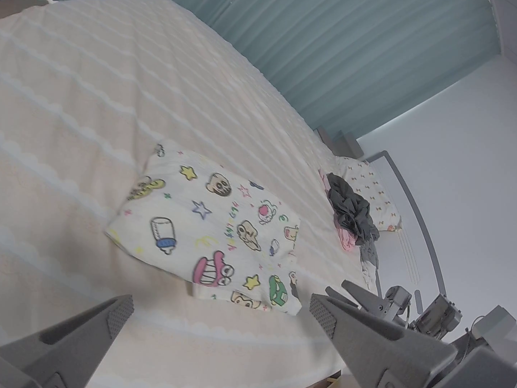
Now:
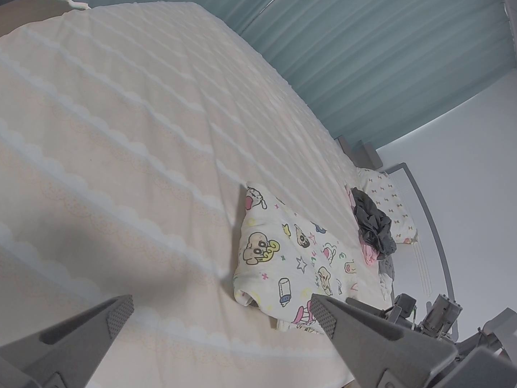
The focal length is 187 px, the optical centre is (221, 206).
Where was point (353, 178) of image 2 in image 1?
[330, 165]
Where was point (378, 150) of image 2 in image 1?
[359, 139]
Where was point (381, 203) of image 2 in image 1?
[362, 190]
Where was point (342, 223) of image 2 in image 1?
[309, 203]
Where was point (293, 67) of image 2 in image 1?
[266, 57]
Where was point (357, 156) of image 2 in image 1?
[337, 146]
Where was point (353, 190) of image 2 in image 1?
[329, 175]
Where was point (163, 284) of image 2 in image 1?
[48, 224]
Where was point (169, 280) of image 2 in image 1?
[55, 221]
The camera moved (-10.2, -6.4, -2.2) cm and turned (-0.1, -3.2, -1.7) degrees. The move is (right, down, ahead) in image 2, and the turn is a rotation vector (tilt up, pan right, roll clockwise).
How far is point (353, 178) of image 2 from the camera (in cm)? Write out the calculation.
Same point in image 1: (330, 165)
Lens distortion: too large to triangulate
Depth by eye ≈ 110.8 cm
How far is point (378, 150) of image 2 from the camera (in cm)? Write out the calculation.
Same point in image 1: (359, 139)
Lens distortion: too large to triangulate
Depth by eye ≈ 154.1 cm
